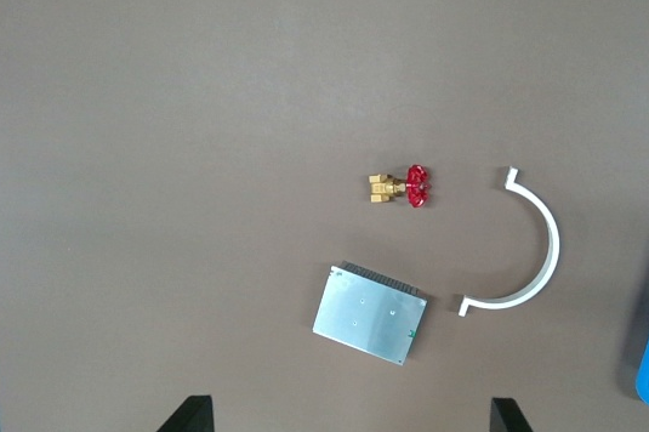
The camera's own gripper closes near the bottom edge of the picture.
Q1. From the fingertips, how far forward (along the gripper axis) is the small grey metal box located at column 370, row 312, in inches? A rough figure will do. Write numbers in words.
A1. Seventeen inches.

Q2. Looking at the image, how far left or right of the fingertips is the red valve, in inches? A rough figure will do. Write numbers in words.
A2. Two inches to the right.

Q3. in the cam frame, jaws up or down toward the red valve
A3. Up.

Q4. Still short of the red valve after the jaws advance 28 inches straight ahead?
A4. Nope.

